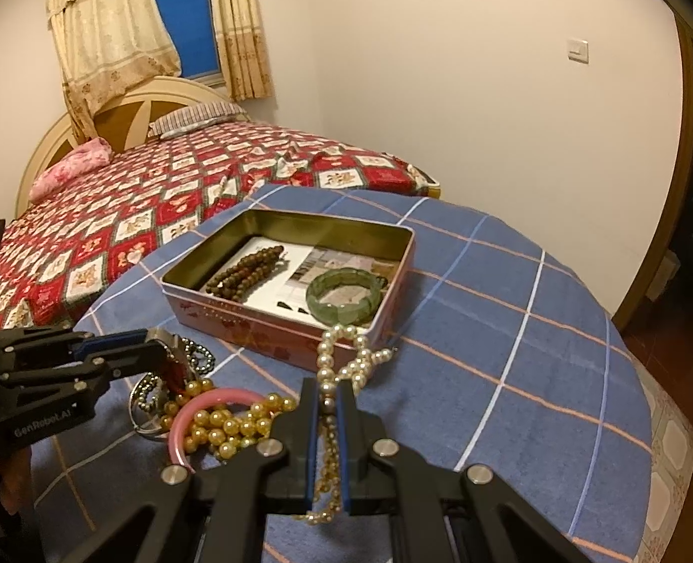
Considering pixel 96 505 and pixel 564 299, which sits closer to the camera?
pixel 96 505

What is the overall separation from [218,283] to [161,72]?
2.226 m

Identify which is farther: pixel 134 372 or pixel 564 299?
pixel 564 299

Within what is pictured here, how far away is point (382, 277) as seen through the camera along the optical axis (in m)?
0.295

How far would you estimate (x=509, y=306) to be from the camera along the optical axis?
25.7 cm

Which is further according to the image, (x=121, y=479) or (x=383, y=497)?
(x=121, y=479)

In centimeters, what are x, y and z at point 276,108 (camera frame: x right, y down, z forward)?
(-52.1, -139.3, 212.0)

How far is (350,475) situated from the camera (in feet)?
0.216

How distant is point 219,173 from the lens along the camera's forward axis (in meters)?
0.603

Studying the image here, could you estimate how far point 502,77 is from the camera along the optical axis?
94.9cm

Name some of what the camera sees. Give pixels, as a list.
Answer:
- white pearl strand [347,365]

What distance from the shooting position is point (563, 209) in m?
0.992

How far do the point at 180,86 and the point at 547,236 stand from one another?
2.357 meters

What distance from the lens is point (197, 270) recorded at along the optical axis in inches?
11.18

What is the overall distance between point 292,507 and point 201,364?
0.192 metres

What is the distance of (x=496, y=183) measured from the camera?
1240 millimetres

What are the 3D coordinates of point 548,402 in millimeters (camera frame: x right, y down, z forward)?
(150, 83, 176)

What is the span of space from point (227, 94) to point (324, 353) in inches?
92.73
